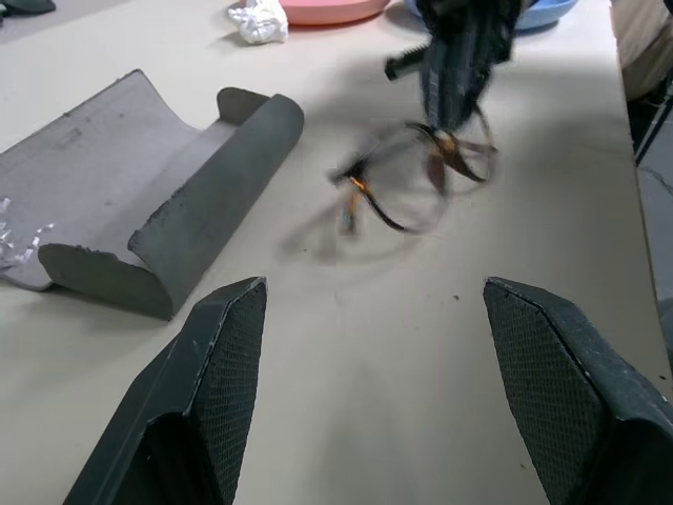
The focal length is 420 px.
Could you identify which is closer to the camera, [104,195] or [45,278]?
[45,278]

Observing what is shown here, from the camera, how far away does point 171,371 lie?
0.213 feet

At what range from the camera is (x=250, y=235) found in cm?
20.7

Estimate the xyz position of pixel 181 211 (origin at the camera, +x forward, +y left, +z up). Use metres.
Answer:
(0.174, 0.064, 0.018)

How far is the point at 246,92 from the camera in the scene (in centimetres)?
25.7

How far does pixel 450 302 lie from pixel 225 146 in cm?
13.1

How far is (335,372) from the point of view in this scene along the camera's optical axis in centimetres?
15.1

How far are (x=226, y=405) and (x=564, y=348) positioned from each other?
58mm

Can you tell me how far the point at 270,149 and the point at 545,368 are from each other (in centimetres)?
19.1

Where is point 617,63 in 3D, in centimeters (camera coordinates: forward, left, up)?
(36.4, -24.8, 16.8)

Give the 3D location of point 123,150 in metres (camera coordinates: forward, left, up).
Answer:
(0.253, 0.129, 0.063)

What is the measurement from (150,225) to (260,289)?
7.9 centimetres

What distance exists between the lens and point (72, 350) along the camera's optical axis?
16.0 centimetres

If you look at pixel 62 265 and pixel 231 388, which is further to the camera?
pixel 62 265

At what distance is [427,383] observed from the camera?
147 mm

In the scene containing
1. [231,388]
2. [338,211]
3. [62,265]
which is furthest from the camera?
[338,211]

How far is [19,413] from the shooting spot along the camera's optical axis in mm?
141

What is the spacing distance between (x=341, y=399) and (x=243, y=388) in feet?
0.223

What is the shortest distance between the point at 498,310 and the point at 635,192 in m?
0.188

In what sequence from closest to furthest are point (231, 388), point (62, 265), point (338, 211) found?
point (231, 388) < point (62, 265) < point (338, 211)

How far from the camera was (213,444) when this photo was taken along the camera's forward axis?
66mm

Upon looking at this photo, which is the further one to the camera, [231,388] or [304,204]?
[304,204]

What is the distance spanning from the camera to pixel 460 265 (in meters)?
0.188
